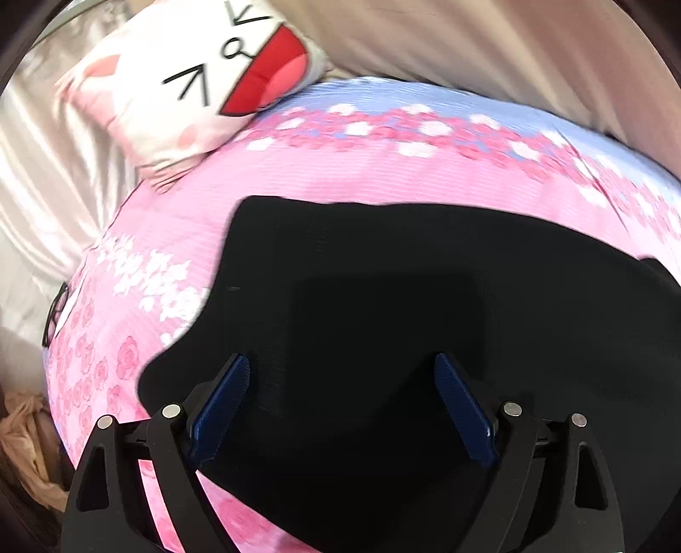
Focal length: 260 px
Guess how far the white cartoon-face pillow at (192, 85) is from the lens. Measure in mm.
229 millimetres
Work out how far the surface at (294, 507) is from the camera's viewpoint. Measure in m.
0.087 metres
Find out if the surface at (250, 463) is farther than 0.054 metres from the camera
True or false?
true
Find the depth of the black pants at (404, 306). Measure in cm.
12.5 centimetres
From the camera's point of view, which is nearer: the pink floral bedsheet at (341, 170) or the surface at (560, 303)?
the surface at (560, 303)
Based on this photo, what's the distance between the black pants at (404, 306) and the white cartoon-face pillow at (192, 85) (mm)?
372 millimetres
